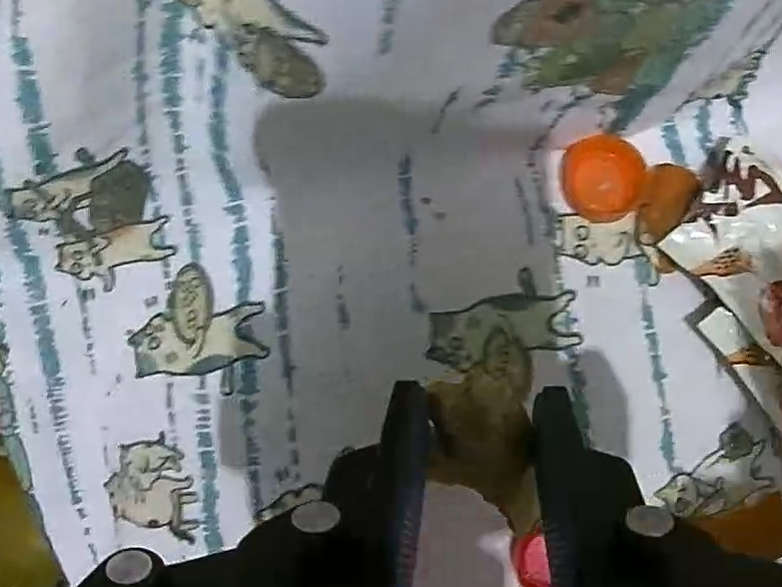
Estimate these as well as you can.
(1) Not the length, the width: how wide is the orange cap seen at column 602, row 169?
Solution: 1.2 inches
